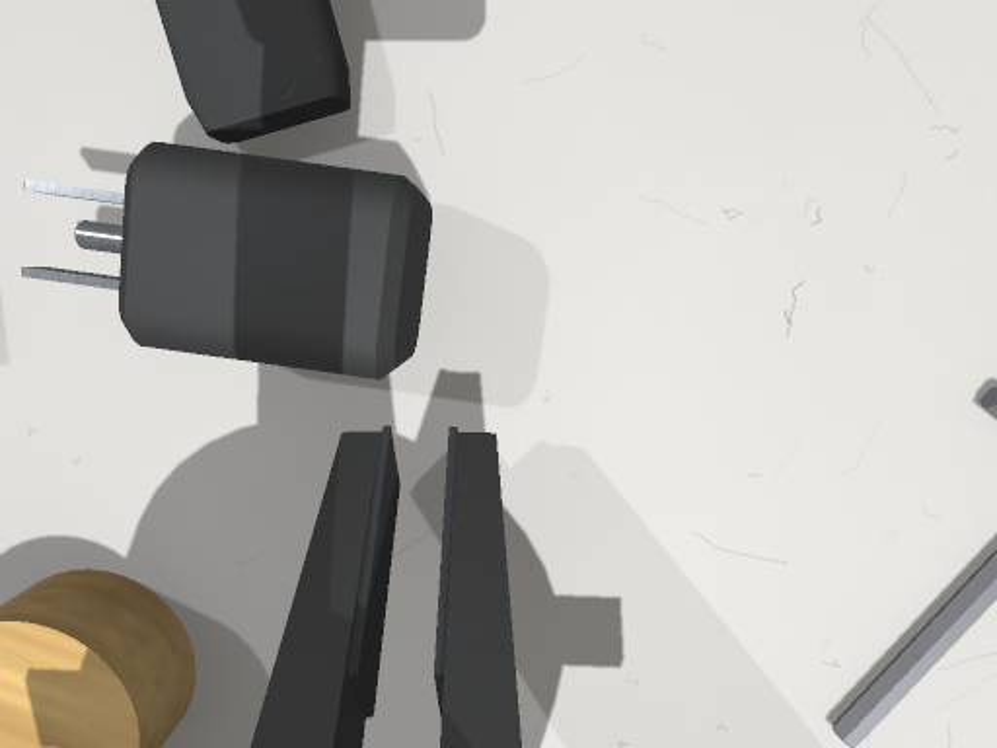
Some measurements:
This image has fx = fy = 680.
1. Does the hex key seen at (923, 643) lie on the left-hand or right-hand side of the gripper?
right
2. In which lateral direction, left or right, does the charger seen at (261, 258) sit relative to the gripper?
left
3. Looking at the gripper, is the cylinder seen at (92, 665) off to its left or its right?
left
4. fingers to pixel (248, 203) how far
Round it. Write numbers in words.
five centimetres
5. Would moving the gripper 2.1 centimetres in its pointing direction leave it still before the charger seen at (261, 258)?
no
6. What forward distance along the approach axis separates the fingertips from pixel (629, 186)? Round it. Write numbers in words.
four centimetres
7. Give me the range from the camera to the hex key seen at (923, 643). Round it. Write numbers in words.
thirteen centimetres
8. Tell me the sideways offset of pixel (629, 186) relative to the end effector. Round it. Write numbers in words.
right four centimetres
